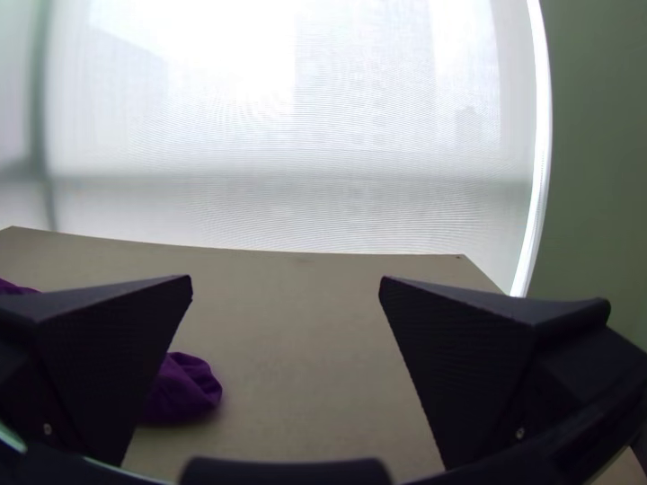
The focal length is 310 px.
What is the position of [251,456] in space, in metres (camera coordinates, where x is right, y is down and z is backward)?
(-0.045, 0.156, -0.178)

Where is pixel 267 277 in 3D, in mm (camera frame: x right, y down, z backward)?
(-85, 55, -465)

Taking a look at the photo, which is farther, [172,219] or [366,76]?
[172,219]

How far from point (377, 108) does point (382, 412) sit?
537mm

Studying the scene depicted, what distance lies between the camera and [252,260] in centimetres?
52.3

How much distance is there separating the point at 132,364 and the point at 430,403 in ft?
0.274

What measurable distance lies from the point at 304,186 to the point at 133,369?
0.578 metres

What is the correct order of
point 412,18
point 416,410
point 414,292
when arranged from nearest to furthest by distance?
point 414,292 → point 416,410 → point 412,18

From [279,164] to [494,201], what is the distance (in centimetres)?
49.9

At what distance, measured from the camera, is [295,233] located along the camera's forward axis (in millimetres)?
654

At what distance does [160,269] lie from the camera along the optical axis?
1.499ft

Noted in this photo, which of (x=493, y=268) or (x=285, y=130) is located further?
(x=493, y=268)

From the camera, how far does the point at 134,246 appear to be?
546 millimetres

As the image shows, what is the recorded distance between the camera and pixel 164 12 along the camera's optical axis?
47.4 centimetres

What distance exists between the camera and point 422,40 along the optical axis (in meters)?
0.521

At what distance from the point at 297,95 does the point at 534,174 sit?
59.5 centimetres

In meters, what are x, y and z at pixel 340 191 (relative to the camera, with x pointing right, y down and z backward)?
(0.035, -0.103, -0.628)

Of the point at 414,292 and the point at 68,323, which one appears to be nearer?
the point at 68,323

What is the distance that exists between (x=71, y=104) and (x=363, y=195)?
2.525 feet

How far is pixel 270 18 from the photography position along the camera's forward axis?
0.499 metres

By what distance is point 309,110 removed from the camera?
0.571 m

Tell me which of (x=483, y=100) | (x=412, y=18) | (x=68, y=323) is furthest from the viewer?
(x=483, y=100)

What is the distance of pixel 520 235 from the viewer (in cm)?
67.5
